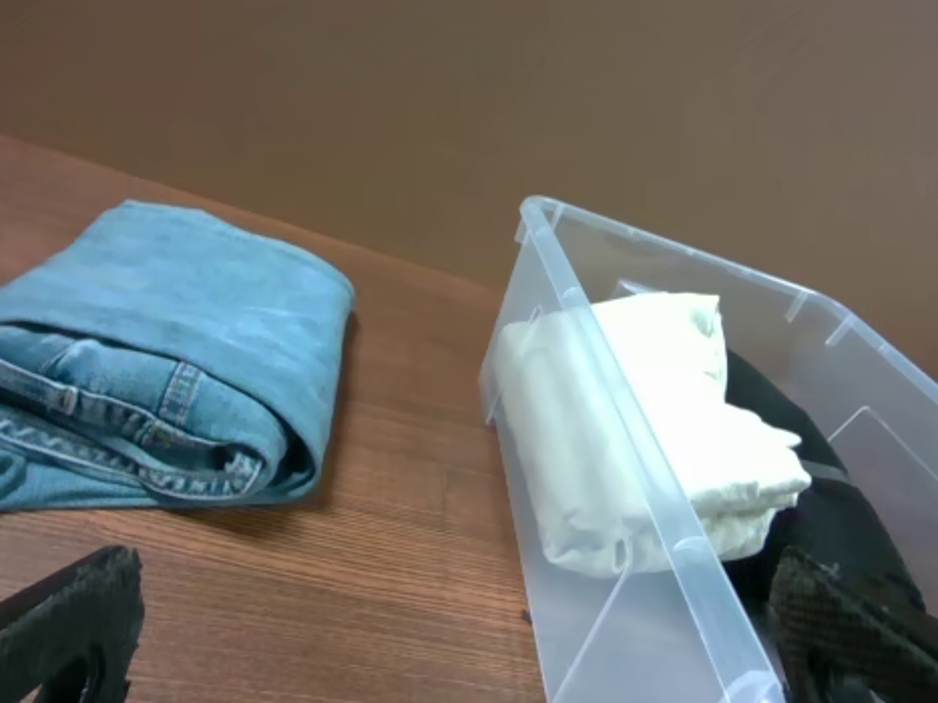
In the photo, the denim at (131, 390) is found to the left of the gripper.
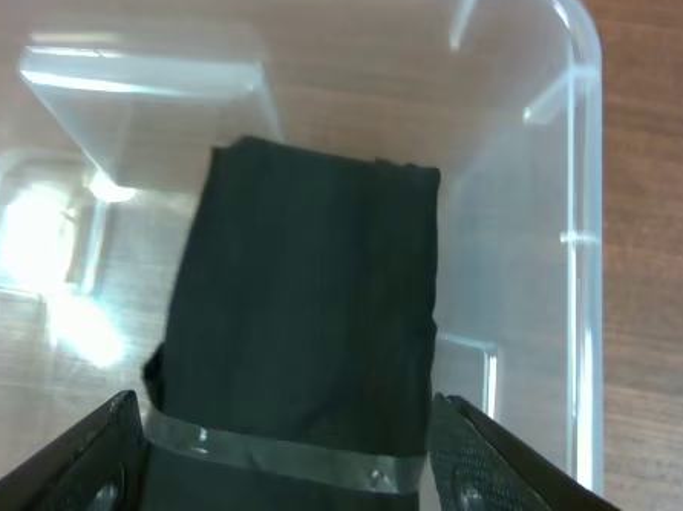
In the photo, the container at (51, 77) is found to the left of the gripper.
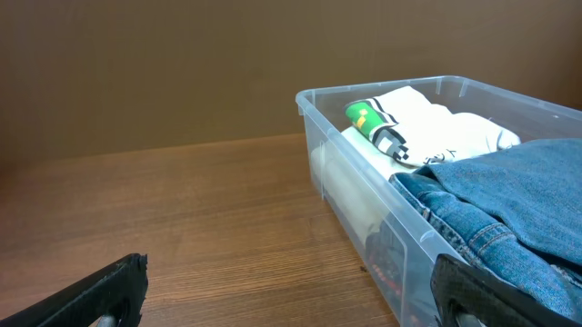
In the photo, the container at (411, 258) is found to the right of the gripper.
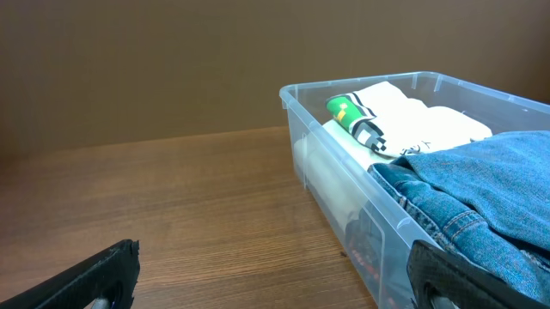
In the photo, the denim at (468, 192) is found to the right of the gripper.
